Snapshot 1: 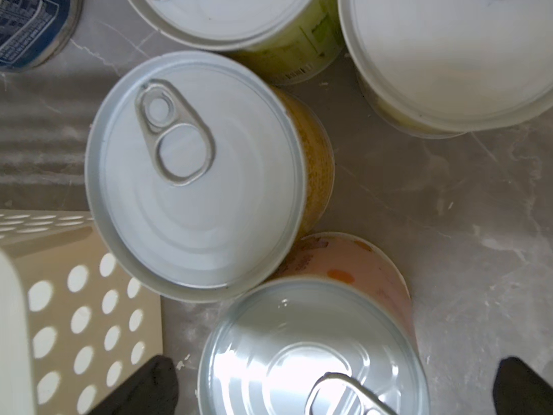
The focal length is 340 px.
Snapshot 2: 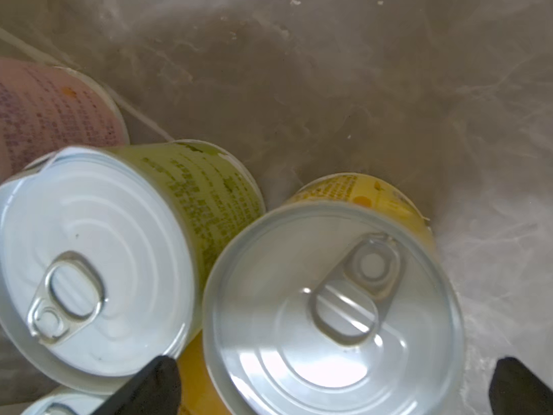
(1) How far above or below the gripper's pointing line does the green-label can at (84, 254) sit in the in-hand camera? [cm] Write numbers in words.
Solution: Up by two centimetres
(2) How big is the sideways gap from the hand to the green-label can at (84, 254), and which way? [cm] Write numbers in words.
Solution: Left by eight centimetres
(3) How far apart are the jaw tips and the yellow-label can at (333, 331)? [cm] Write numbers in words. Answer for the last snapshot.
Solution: One centimetre
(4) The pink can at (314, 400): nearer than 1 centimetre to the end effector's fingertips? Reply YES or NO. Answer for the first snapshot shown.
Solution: NO
